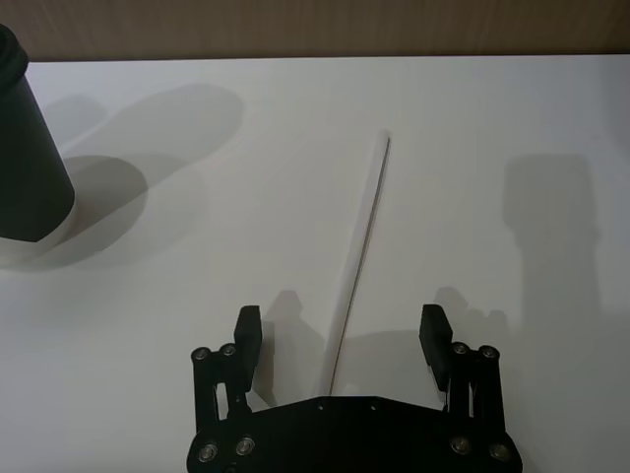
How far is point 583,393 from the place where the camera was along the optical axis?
0.17 m

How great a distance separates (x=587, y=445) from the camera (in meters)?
0.16

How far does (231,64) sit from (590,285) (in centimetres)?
32.1

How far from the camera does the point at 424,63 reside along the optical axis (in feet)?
1.19

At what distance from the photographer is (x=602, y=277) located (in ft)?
0.69

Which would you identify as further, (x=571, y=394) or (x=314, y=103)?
(x=314, y=103)

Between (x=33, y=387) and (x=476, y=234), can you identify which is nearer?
(x=33, y=387)

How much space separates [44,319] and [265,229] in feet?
0.39

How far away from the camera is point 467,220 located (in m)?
0.23

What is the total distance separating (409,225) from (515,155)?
4.46 inches

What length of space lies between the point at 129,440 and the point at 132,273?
0.273ft

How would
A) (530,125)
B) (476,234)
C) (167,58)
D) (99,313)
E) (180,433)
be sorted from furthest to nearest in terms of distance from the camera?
(167,58), (530,125), (476,234), (99,313), (180,433)

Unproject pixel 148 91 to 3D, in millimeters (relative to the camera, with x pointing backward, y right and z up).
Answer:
(-317, -139, 120)

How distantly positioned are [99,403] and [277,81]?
0.27m

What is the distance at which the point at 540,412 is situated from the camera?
164mm

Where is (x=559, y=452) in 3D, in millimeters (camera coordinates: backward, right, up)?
(-154, 98, -87)

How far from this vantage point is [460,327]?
18.8cm

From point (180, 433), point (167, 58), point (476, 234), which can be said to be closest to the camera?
point (180, 433)

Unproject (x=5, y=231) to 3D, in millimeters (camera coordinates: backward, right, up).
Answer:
(-186, -151, 3)

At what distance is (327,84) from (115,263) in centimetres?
22.5

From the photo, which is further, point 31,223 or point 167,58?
point 167,58

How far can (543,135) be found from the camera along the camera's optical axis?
0.30 m

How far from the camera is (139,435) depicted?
15.3 centimetres
